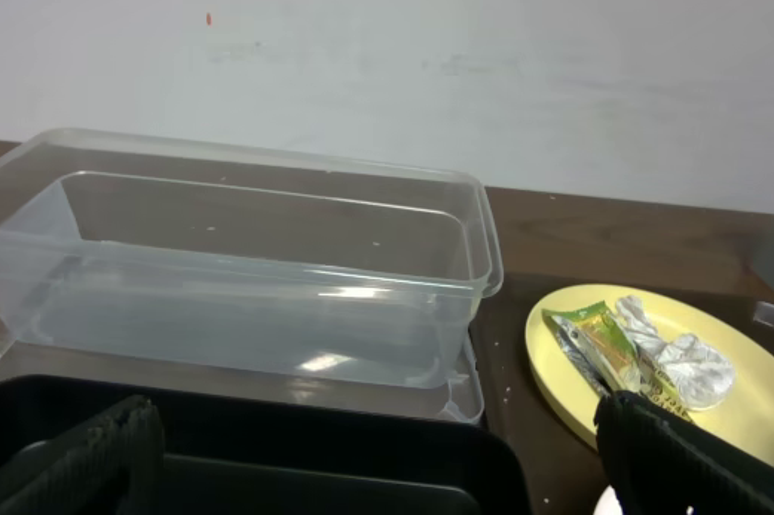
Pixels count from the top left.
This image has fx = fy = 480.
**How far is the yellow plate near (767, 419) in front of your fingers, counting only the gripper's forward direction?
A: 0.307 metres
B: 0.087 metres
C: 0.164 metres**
C

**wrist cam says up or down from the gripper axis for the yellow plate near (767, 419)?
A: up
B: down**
B

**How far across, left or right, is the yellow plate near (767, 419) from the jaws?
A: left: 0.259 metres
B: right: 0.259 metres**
B

